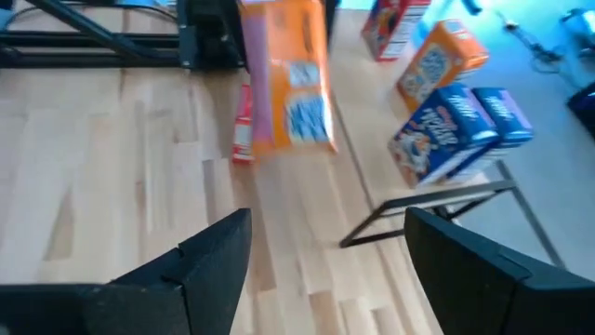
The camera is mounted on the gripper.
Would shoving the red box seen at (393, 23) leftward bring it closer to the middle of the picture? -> yes
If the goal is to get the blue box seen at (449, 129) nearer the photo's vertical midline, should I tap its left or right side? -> right
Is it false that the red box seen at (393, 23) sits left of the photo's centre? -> yes
